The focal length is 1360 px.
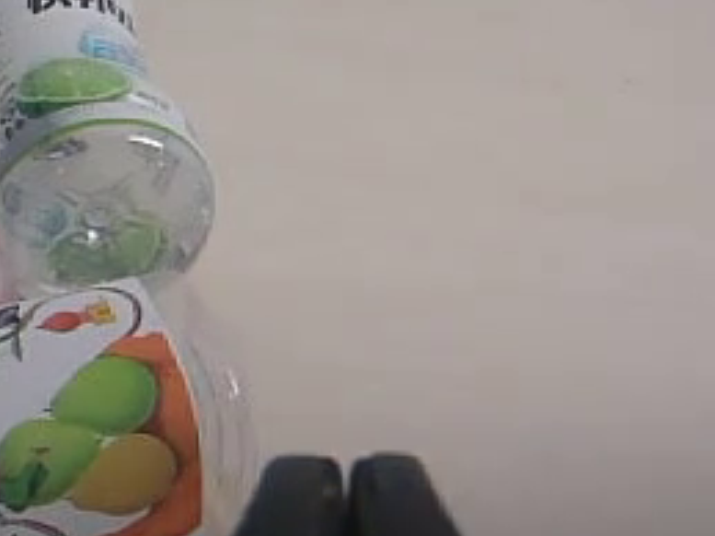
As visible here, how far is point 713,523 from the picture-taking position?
0.377 metres

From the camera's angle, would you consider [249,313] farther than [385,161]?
No

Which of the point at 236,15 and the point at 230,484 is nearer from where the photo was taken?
the point at 230,484

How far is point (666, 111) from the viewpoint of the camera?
54.6 centimetres

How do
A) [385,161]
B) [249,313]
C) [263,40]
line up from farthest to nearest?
1. [263,40]
2. [385,161]
3. [249,313]

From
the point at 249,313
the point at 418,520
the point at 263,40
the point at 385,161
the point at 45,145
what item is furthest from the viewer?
the point at 263,40

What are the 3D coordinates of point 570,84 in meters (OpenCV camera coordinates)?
(0.088, -0.076, 0.560)

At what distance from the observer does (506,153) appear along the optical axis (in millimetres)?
515

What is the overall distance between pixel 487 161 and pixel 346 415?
5.86 inches

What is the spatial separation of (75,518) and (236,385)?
0.338 ft

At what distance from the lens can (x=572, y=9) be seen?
2.020 feet

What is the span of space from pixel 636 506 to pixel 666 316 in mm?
85

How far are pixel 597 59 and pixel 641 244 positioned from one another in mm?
132

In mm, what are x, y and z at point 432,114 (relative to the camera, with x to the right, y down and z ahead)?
(30, -61, 536)

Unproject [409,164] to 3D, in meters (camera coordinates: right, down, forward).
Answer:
(0.020, -0.039, 0.506)

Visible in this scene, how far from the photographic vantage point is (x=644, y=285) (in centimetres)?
45.6

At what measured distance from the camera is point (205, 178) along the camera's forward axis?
38.8cm

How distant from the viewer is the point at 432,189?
494mm

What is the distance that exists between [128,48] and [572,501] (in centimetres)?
18.3

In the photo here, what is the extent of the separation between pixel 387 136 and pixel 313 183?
0.044 metres

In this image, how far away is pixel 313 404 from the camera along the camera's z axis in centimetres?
40.2

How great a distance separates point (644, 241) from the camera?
476 millimetres

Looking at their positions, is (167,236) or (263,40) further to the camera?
(263,40)
